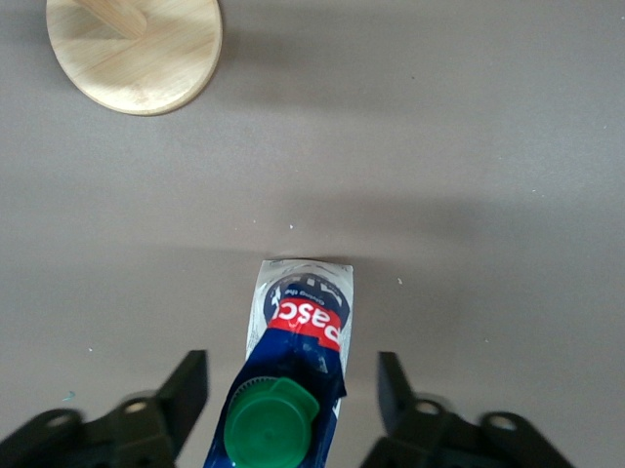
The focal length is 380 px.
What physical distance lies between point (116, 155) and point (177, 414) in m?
0.24

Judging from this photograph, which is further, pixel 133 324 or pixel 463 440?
pixel 133 324

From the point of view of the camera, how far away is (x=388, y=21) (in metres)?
0.28

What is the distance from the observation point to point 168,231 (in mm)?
312

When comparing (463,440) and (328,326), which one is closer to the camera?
(463,440)

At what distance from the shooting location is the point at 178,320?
0.33 meters

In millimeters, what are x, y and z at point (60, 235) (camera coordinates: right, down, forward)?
(-213, -2, 312)

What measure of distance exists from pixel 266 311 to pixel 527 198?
0.797ft

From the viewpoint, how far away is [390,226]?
0.31 metres

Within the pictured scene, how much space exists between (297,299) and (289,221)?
15.7 centimetres

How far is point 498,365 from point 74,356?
14.81 inches

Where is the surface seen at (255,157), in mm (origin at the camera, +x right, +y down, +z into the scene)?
(-48, -64, 302)

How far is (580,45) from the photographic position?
0.29 m

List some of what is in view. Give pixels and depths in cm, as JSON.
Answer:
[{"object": "milk", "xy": [298, 352], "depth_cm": 14.2}]

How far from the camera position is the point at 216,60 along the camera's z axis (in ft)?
0.93

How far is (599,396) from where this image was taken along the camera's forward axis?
13.40 inches

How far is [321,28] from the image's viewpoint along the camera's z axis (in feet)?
0.93

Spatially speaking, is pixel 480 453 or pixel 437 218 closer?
pixel 480 453
